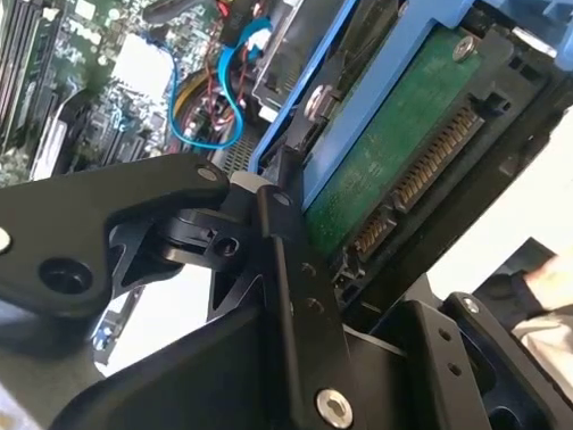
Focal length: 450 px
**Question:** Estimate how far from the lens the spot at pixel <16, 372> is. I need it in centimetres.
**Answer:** The spot at pixel <16, 372> sits about 6.2 centimetres away.

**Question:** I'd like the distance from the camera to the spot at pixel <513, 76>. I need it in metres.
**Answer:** It's roughly 0.083 metres from the lens.

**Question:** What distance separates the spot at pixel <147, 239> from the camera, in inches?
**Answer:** Roughly 4.2 inches.

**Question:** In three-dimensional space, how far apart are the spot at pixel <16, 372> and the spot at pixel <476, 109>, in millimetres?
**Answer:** Straight line: 91 millimetres.

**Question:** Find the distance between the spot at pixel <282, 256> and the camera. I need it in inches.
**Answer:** Somewhere near 3.6 inches.

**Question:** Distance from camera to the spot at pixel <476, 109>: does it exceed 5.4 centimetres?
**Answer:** Yep.

